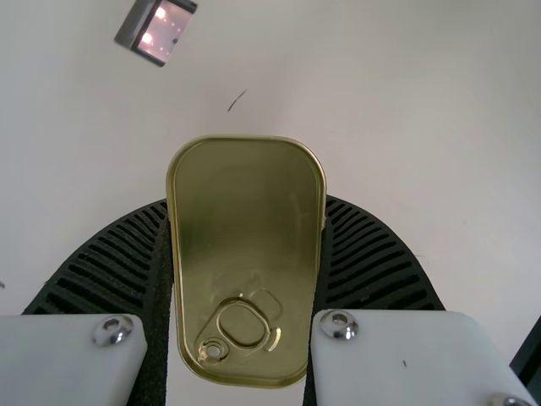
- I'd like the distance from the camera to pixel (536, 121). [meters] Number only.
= 0.248
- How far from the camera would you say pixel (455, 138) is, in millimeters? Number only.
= 253
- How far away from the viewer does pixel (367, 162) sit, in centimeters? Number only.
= 25.9
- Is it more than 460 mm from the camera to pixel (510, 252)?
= no
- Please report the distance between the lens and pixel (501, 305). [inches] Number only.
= 9.7
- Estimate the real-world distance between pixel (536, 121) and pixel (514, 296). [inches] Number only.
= 5.3
